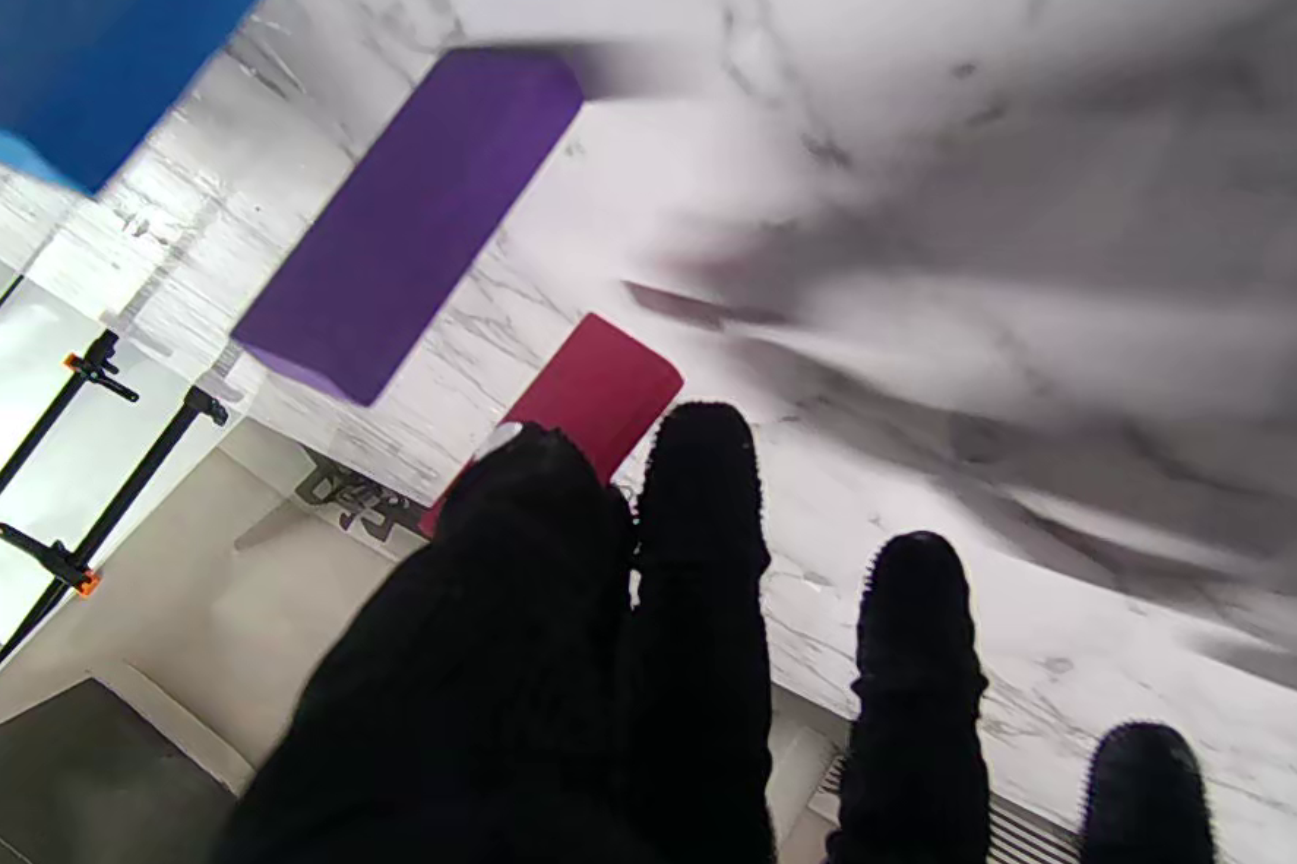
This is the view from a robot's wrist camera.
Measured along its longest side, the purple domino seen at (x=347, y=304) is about 0.044 metres.
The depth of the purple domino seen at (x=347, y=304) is 0.080 metres.
